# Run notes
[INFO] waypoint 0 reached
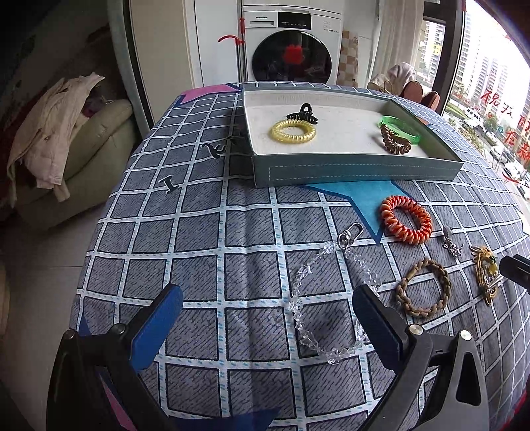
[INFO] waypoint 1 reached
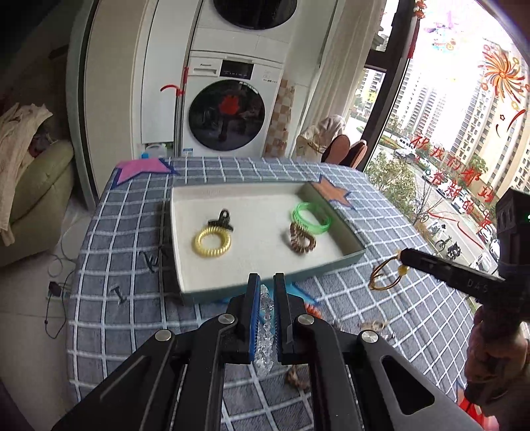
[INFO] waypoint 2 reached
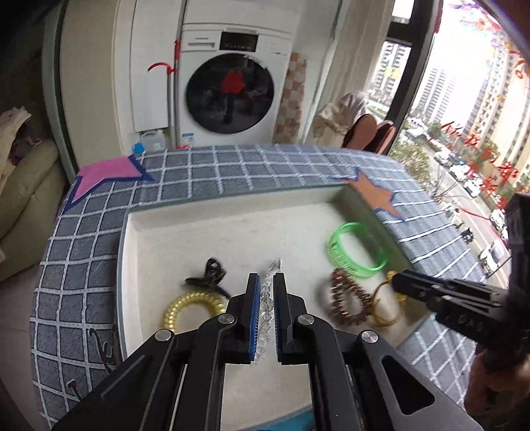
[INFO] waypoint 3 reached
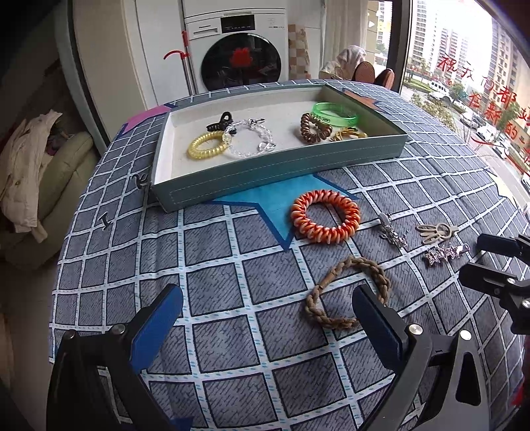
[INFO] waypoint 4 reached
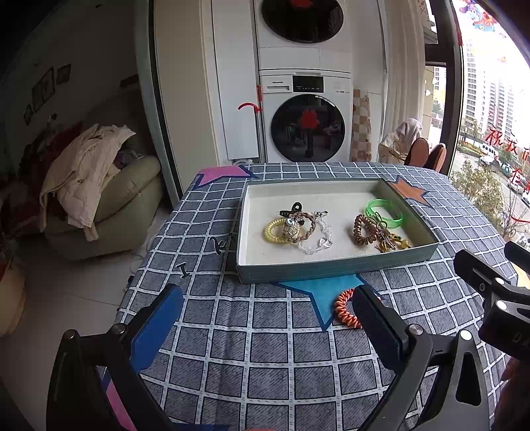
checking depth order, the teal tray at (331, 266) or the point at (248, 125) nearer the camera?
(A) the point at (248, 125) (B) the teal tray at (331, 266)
B
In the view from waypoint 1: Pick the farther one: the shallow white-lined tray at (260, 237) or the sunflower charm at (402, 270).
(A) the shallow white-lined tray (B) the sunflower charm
A
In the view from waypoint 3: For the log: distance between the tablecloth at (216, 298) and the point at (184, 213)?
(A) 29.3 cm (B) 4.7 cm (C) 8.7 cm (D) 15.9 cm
C
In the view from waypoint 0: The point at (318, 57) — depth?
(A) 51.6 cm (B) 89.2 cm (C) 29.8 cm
B
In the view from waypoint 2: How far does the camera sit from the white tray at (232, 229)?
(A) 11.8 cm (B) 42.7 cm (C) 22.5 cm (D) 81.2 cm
C
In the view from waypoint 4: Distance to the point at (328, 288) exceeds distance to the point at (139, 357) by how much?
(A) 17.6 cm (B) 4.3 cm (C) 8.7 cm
A
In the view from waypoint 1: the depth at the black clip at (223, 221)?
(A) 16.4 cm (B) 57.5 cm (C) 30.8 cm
C
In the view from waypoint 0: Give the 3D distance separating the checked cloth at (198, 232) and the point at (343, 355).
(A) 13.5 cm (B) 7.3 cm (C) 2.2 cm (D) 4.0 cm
A
